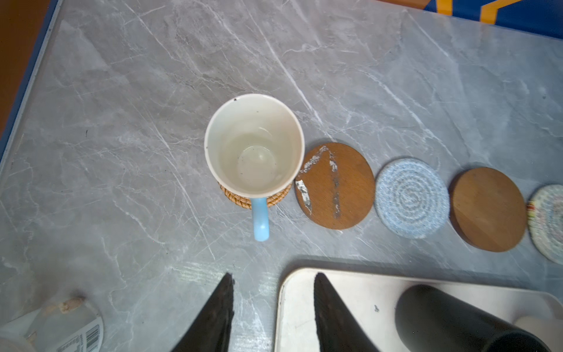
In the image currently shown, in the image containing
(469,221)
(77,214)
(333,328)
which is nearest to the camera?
(333,328)

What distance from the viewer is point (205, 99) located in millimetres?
281

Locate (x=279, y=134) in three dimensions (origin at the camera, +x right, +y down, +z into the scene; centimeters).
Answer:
(0.5, -3.6, 20.1)

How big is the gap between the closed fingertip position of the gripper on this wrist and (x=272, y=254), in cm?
16.8

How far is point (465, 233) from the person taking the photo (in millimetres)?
266

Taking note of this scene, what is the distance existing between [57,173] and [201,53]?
24.1 cm

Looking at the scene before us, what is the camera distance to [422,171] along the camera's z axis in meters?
0.28

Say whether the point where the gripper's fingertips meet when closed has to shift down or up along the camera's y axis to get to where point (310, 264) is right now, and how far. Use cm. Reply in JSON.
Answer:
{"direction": "down", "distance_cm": 6.1}

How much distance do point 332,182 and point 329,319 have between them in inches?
8.07

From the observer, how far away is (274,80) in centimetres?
29.3

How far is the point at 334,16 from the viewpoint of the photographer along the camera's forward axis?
31.7 centimetres

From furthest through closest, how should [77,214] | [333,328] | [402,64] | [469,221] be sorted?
[402,64]
[469,221]
[77,214]
[333,328]

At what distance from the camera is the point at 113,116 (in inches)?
10.58

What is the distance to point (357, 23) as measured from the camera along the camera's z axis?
0.32 m

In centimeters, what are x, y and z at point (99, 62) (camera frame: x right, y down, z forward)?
(-24.8, -14.5, 27.9)

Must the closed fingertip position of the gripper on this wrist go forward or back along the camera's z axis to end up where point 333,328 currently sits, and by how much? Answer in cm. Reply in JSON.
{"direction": "back", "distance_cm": 2.8}

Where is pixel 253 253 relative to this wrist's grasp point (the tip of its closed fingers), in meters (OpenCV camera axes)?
(-0.026, 0.047, 0.160)

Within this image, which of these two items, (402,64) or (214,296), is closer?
(214,296)

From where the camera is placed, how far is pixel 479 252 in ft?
0.90

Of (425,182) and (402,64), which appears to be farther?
(402,64)

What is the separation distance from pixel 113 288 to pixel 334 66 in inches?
16.05

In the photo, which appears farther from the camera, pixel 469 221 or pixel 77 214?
pixel 469 221

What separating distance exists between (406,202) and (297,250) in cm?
16.2

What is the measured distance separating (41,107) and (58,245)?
0.17m

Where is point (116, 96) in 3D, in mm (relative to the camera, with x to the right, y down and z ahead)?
(-218, -99, 273)

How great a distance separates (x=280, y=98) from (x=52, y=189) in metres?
0.32

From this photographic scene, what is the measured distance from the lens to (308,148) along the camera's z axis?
0.919 ft
